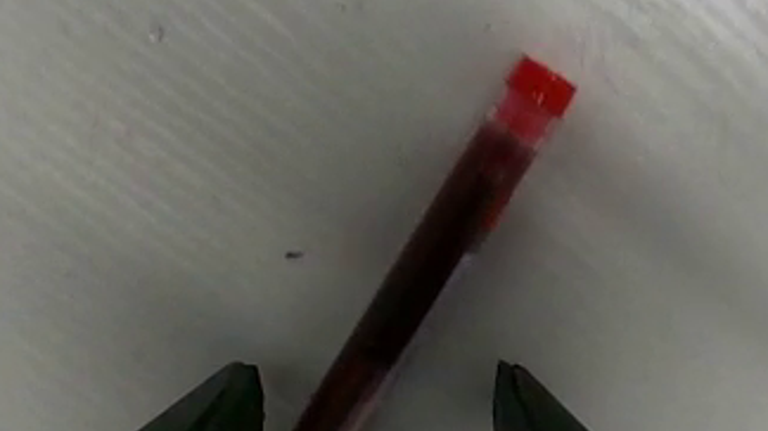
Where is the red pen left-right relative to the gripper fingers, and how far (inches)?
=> 0.6 inches right.
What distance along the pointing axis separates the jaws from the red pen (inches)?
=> Roughly 0.6 inches.
